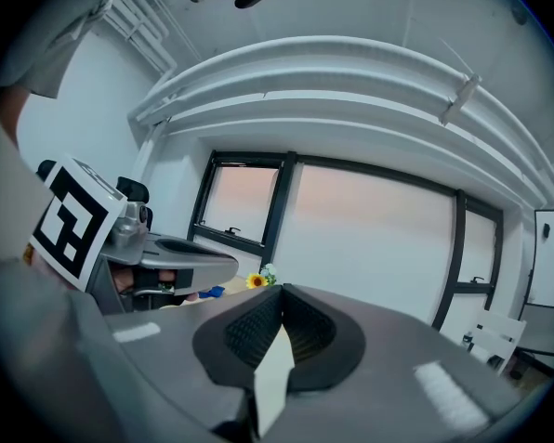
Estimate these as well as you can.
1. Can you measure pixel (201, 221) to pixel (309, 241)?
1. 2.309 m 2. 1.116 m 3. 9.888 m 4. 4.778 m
2. 1.116 m
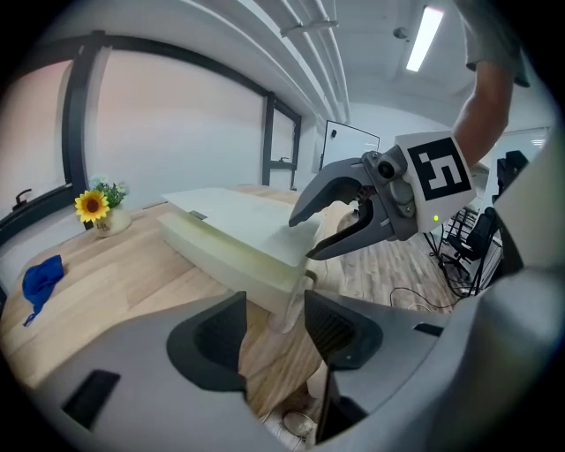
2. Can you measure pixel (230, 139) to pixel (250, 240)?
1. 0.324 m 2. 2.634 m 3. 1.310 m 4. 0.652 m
3. 1.310 m
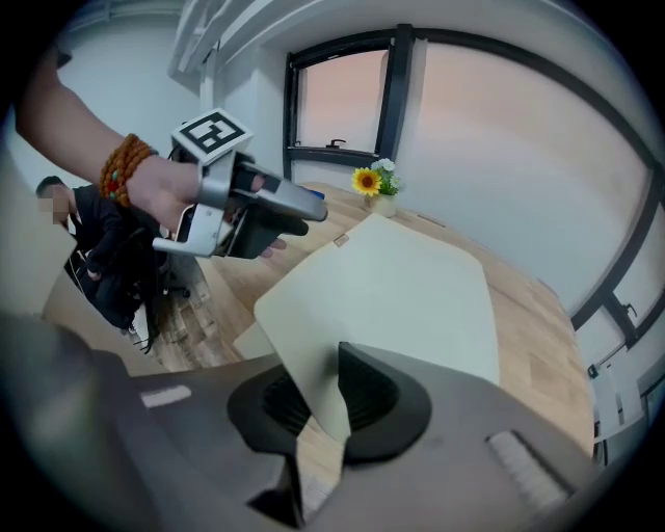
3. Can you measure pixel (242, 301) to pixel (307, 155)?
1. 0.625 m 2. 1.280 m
2. 1.280 m
